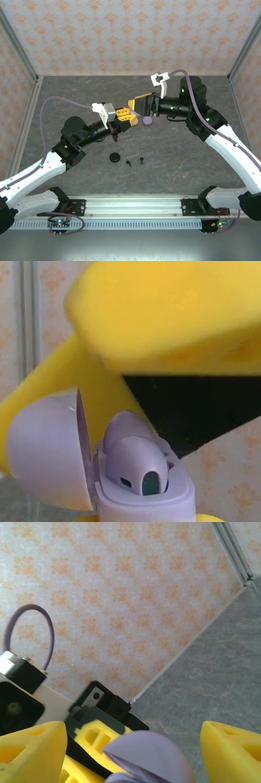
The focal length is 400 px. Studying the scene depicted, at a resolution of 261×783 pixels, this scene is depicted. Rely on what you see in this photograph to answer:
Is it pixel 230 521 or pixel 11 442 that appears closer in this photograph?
pixel 11 442

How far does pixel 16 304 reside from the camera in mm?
834

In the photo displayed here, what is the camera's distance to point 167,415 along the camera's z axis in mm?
149

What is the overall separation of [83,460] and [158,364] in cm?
2.3

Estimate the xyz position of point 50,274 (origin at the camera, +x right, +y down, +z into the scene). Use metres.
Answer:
(-0.160, -0.234, 0.812)

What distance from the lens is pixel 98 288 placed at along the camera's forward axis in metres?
0.062

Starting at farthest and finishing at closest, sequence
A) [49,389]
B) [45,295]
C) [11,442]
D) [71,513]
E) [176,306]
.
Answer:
[45,295], [71,513], [49,389], [11,442], [176,306]

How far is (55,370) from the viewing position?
5.15 inches

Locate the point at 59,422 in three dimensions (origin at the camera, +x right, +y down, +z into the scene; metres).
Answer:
(-0.014, 0.006, 0.078)

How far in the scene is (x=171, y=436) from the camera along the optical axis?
5.89 inches

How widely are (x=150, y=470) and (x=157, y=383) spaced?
73 mm

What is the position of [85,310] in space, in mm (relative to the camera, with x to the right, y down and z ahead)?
(-7, -12, 62)

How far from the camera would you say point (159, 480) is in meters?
0.078

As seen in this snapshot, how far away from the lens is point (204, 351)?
6.3cm

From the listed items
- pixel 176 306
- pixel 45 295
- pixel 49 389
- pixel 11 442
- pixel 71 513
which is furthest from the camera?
pixel 45 295

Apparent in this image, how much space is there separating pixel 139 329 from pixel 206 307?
0.41 inches

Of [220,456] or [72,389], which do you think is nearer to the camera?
[72,389]

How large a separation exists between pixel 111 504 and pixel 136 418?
0.072 ft

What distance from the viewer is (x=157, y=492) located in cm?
7.8

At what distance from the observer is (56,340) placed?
2.775ft

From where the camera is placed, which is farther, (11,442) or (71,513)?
(71,513)
